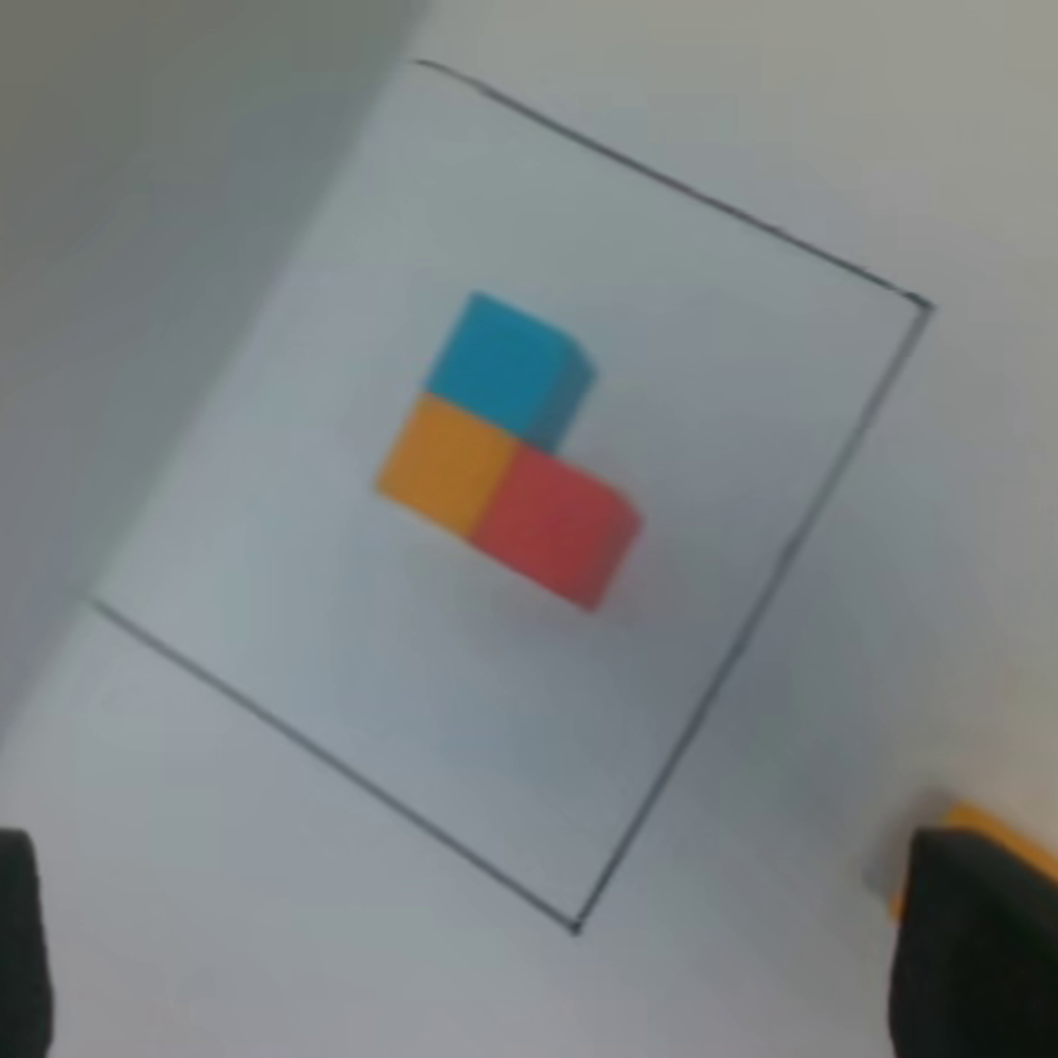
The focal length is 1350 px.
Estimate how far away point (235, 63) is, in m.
0.452
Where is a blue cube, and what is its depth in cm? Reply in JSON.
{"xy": [514, 369], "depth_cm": 46.1}
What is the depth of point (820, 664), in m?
0.453
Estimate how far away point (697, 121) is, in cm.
49.4
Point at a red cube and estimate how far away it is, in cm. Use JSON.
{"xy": [554, 525], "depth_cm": 45.0}
